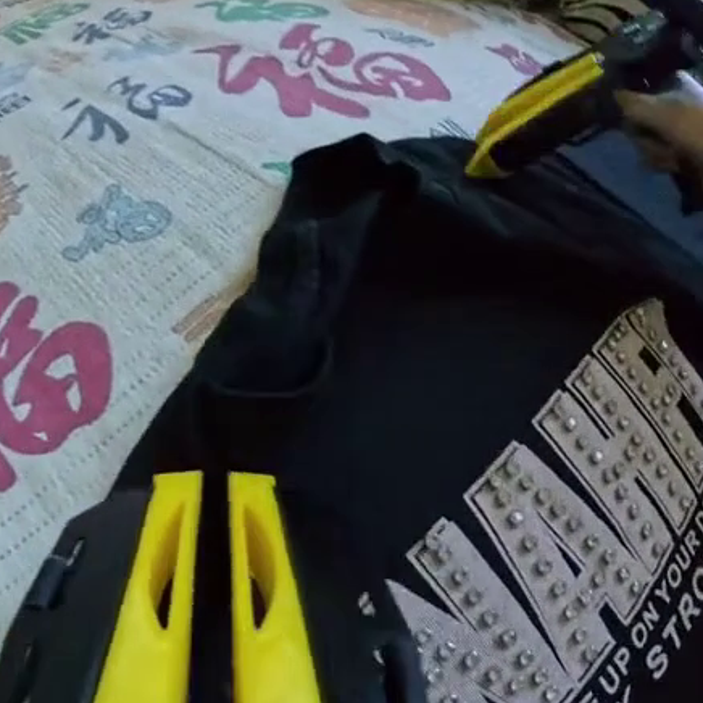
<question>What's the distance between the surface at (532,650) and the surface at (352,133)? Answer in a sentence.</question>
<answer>That's roughly 0.321 m.</answer>
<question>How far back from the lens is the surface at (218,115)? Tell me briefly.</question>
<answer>Roughly 0.311 m from the viewpoint.</answer>
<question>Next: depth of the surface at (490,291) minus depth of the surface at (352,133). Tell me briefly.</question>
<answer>Estimated -0.074 m.</answer>
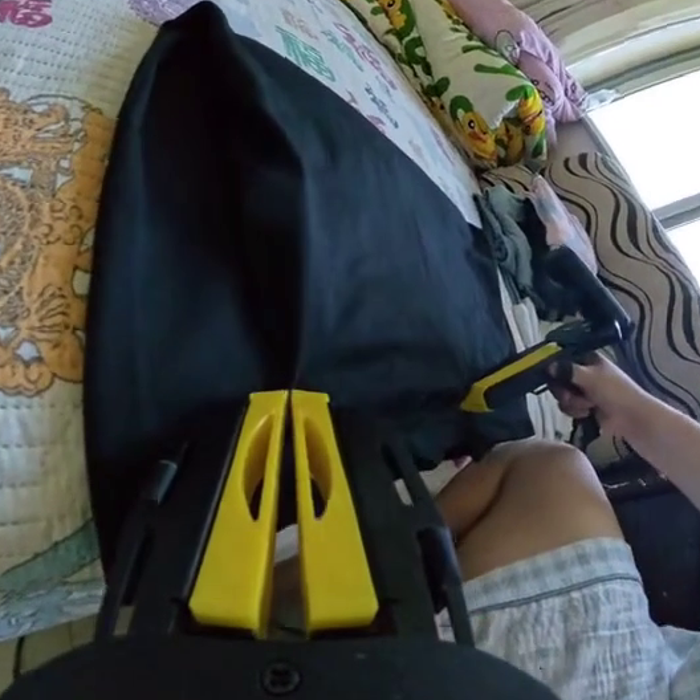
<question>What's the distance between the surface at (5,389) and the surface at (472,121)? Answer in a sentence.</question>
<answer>That's roughly 1.246 m.</answer>
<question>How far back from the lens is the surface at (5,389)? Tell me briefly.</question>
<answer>Roughly 0.082 m from the viewpoint.</answer>
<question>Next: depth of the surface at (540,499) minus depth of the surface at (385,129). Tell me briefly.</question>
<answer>Estimated -0.175 m.</answer>
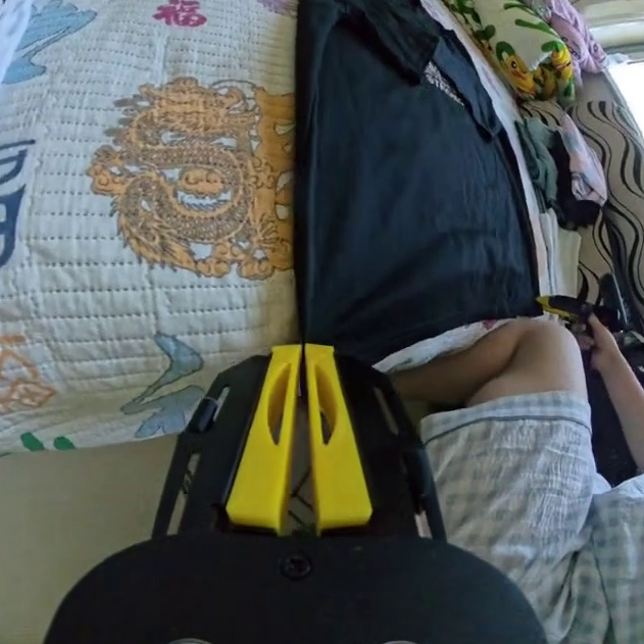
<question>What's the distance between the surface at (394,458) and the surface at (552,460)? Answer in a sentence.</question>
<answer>That's roughly 0.261 m.</answer>
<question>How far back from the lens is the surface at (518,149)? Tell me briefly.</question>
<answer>Roughly 0.599 m from the viewpoint.</answer>
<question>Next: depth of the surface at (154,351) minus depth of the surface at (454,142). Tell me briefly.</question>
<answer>Estimated -0.185 m.</answer>
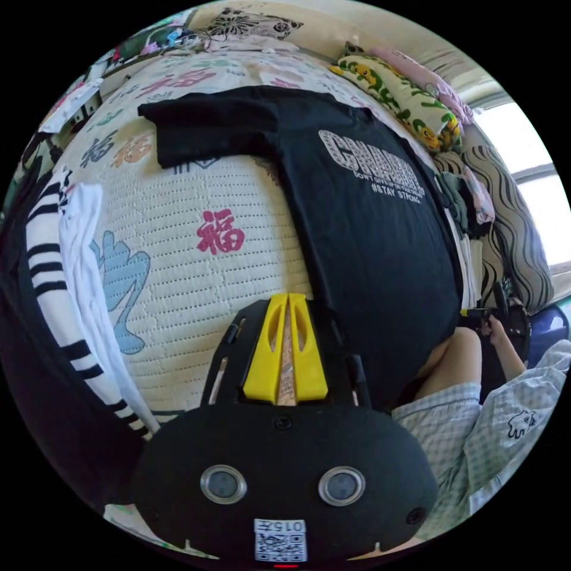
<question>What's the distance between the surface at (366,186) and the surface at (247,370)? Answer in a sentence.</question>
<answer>That's roughly 0.284 m.</answer>
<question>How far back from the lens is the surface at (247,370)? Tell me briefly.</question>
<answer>Roughly 0.069 m from the viewpoint.</answer>
